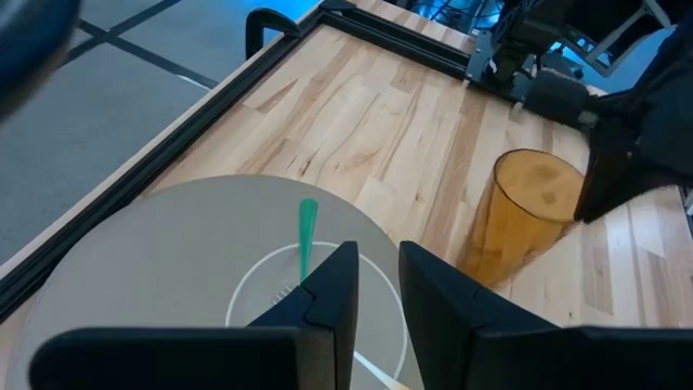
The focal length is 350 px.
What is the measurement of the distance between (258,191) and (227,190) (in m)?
0.037

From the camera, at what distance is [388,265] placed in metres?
0.430

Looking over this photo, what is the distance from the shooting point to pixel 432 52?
2.330 ft

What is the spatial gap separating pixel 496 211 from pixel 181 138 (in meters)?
0.396

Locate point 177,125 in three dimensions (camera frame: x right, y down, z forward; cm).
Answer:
(-22.9, -9.8, 46.6)

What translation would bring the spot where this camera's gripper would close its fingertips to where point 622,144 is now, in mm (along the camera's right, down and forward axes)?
(190, -58, 144)

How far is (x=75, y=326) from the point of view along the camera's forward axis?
1.092ft

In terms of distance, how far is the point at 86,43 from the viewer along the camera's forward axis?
1.830 metres

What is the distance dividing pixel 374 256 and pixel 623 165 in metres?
0.265

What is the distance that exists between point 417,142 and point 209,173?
31.5 centimetres

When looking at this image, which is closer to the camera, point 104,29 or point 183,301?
point 183,301

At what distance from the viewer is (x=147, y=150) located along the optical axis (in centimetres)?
43.5

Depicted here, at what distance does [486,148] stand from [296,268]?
1.238 ft

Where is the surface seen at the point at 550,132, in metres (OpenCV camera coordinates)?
(0.374, -0.121, 0.645)

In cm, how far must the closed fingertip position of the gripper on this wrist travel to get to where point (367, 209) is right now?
35.8

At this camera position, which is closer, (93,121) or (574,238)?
(574,238)

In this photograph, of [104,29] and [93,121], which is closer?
[93,121]

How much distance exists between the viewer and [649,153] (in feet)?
0.717

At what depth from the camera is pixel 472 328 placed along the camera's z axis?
5.8cm

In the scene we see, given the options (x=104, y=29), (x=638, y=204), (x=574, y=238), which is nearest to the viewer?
(x=574, y=238)

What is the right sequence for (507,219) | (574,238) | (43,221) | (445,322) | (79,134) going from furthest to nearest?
(79,134), (43,221), (574,238), (507,219), (445,322)

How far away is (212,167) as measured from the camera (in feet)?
1.500

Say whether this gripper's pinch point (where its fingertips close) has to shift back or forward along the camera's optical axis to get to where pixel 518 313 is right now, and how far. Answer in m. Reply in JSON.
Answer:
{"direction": "back", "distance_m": 0.047}

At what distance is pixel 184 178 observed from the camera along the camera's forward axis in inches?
17.29

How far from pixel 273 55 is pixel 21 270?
0.456m

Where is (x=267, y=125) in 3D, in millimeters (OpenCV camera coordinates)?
(-120, -109, 521)

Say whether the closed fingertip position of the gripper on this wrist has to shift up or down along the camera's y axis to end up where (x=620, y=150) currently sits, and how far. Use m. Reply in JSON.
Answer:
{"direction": "up", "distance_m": 0.054}
